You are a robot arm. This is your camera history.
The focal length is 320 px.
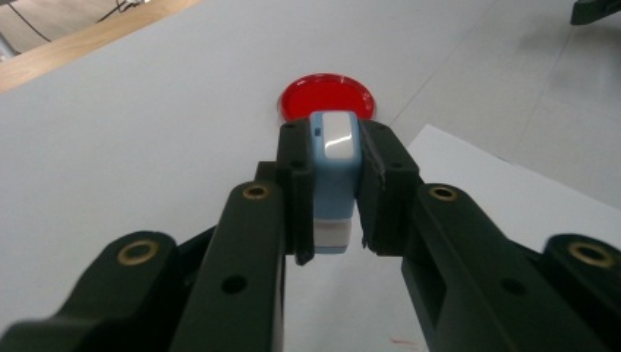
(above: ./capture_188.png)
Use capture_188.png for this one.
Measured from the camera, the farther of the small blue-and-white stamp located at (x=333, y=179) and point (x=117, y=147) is point (x=117, y=147).
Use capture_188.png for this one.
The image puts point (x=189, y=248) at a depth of 0.075 m.
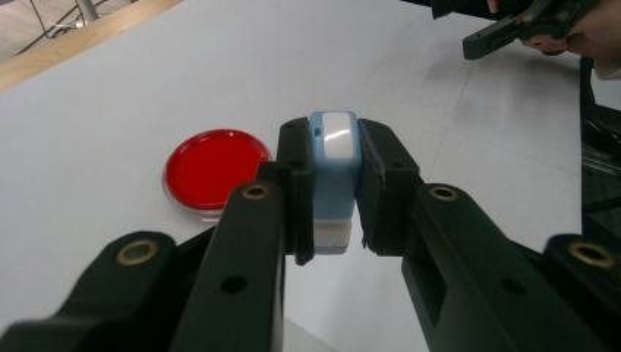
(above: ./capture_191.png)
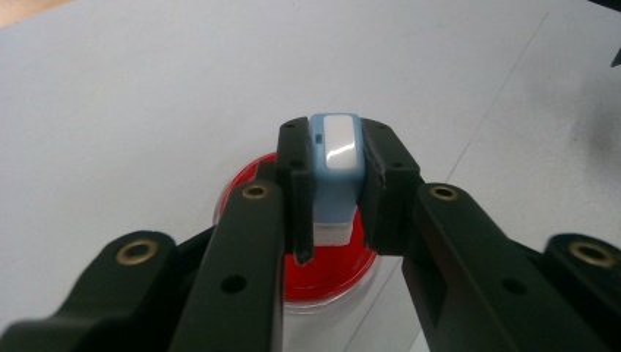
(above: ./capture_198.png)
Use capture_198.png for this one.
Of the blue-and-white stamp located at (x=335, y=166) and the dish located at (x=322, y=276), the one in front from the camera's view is the blue-and-white stamp.
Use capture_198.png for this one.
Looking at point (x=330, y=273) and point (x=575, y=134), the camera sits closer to point (x=330, y=273).
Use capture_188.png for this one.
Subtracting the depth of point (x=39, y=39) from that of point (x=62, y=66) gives -1.088 m.
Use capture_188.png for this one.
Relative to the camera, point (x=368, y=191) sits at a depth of 0.095 m.
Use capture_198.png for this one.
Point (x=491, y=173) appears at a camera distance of 0.190 m.
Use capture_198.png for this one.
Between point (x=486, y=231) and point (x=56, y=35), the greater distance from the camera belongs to point (x=56, y=35).
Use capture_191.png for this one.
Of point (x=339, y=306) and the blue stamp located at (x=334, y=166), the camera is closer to the blue stamp located at (x=334, y=166).
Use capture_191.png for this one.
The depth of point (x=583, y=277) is 0.056 m.
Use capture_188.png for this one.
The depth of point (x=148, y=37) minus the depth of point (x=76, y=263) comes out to 0.150 m.
